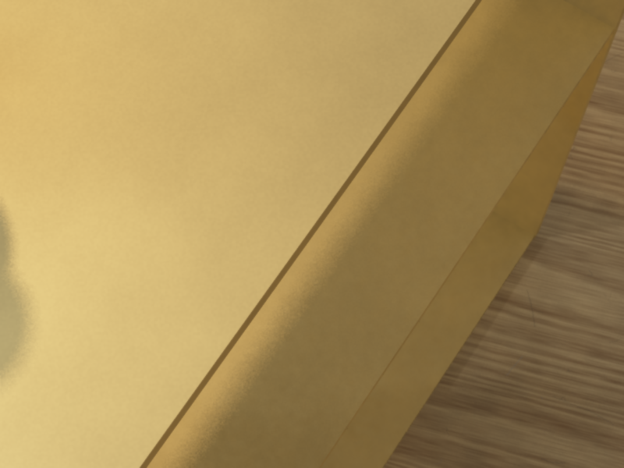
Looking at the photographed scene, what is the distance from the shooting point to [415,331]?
822 mm

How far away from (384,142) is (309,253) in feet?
0.198

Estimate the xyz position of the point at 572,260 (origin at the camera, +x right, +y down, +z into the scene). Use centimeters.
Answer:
(16.1, 1.7, 84.3)

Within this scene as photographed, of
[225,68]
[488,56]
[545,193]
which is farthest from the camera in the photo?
[545,193]

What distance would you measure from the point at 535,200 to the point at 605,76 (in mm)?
135

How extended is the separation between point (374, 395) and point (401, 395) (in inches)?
0.62

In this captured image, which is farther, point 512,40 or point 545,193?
point 545,193

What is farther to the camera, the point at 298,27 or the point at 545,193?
the point at 545,193

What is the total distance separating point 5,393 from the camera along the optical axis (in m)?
0.287

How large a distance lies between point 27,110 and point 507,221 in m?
0.569

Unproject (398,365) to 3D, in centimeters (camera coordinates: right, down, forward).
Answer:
(5.2, 7.9, 81.5)

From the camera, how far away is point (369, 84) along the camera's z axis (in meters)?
0.312

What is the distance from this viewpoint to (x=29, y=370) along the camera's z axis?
288 millimetres

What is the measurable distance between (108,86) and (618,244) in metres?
0.586

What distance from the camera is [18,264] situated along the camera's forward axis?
297 mm

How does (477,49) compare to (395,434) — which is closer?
(477,49)

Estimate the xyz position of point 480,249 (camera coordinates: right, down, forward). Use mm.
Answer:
(104, 9, 841)

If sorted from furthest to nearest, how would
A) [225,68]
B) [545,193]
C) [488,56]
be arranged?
1. [545,193]
2. [488,56]
3. [225,68]

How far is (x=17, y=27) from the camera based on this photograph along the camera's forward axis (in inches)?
12.54

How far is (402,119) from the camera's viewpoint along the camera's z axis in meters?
0.591

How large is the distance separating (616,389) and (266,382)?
33.3cm

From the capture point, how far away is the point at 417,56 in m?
0.314

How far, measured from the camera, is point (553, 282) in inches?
33.01
